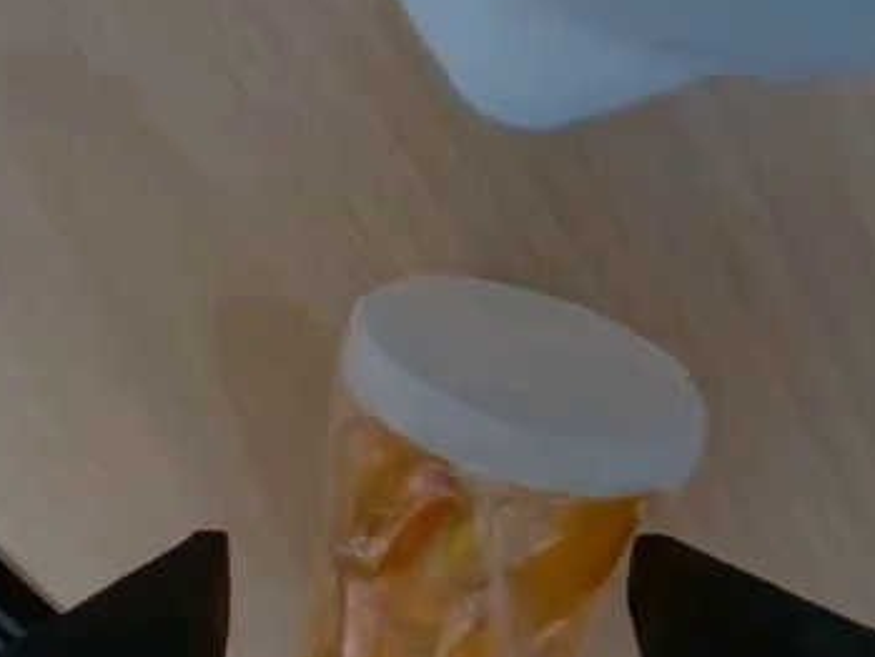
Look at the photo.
Which statement about distance from the camera is true: the orange bottle seen at (x=515, y=412) is nearer or the white bottle seen at (x=560, y=46) is nearer?
The white bottle is nearer.

Moving at the same steady speed straight from the camera, which could the gripper reach last, the orange bottle seen at (x=515, y=412) or the white bottle seen at (x=560, y=46)?
The orange bottle.

